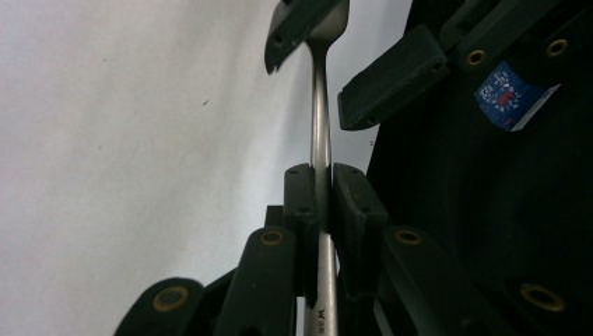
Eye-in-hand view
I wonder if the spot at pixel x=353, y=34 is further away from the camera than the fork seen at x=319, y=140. Yes.
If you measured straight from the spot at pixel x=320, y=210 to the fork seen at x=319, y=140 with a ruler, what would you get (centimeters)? A string stretched from the spot at pixel x=320, y=210 to the fork seen at x=319, y=140 would measure 2.1 centimeters.
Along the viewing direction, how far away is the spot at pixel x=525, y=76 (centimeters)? In this image, the depth of the spot at pixel x=525, y=76 is roughly 21.8 centimeters.
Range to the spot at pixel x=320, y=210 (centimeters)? The distance from the camera to the spot at pixel x=320, y=210 is 9.1 centimeters.
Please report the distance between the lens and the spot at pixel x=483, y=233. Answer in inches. The spot at pixel x=483, y=233 is at a depth of 8.1 inches.
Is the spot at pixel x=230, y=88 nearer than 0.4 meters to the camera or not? Yes.
